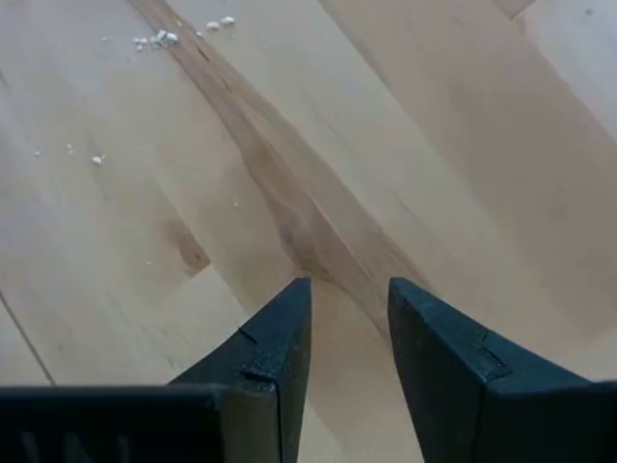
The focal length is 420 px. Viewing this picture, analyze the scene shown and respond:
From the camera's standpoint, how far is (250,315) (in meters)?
0.154

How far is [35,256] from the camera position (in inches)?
6.88

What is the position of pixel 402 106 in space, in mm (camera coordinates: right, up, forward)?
(33, 43, 142)

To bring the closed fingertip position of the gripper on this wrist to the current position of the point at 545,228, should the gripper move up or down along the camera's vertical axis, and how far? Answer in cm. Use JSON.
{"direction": "up", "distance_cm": 2.0}

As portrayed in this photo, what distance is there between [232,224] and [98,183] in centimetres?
6.0

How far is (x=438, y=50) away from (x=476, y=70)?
0.014m

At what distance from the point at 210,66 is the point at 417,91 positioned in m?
0.078

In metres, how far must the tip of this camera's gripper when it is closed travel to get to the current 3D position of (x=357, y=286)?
0.036

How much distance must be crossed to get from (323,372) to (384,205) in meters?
0.062

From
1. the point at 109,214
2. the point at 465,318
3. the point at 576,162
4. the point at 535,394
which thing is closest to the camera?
the point at 535,394

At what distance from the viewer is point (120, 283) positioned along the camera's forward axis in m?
0.165

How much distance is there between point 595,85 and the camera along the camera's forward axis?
0.422 feet

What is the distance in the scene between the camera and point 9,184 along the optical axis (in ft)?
0.585

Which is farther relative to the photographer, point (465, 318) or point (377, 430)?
point (377, 430)

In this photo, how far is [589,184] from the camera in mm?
128

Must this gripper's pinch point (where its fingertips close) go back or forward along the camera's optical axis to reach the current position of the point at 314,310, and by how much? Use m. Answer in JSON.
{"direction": "forward", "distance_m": 0.039}

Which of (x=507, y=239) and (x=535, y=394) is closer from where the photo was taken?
(x=535, y=394)

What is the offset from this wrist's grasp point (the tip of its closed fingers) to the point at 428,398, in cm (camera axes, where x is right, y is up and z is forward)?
(1.0, -1.4, -2.9)

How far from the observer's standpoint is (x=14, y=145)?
7.02 inches

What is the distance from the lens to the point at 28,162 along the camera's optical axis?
17.7cm

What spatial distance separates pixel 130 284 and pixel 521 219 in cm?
14.4

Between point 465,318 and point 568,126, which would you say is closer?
point 465,318

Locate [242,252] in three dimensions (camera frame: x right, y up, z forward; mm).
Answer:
(-24, -8, 154)

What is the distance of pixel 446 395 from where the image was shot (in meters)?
0.073

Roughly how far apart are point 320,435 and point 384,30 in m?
0.143

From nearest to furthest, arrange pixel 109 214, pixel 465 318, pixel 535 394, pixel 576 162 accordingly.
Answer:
pixel 535 394 → pixel 465 318 → pixel 576 162 → pixel 109 214

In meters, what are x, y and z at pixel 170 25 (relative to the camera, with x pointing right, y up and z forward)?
(-0.054, 0.080, 0.163)
